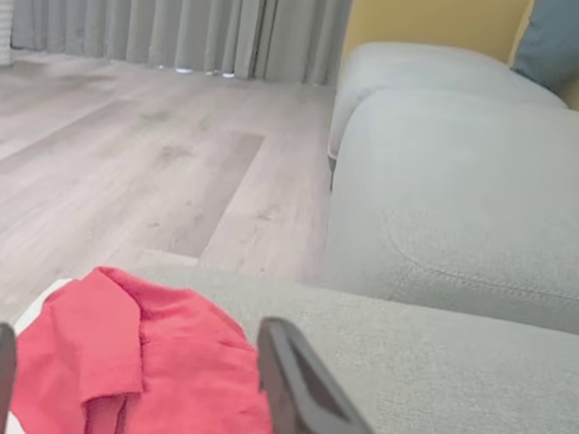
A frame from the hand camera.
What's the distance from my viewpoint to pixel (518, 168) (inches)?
38.1

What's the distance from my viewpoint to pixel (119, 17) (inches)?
150.4

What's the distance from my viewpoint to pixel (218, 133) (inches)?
97.7

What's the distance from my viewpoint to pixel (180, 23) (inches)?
149.8

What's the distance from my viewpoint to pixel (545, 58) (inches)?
78.6

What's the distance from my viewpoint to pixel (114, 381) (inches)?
10.5

